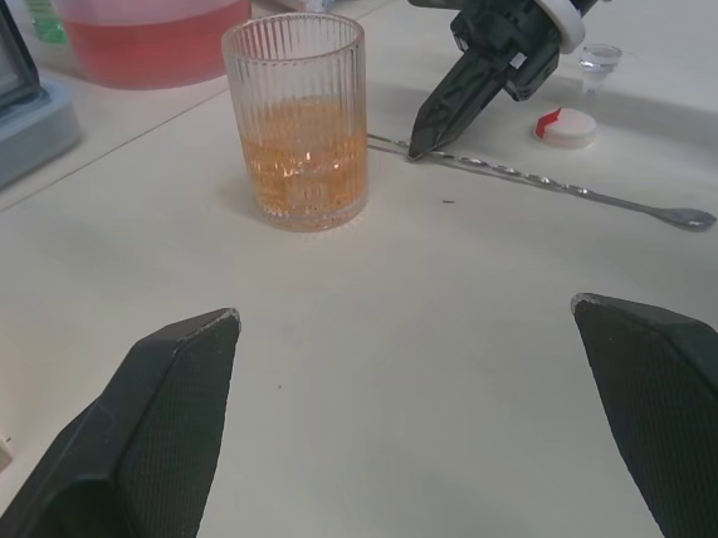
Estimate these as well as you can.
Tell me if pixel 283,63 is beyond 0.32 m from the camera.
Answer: no
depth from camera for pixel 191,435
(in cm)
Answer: around 7.4 cm
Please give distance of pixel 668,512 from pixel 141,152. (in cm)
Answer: around 35.8 cm
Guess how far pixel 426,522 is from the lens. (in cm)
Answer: around 15.3 cm
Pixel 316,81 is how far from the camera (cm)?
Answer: around 22.8 cm
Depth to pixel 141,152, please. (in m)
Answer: around 0.347 m
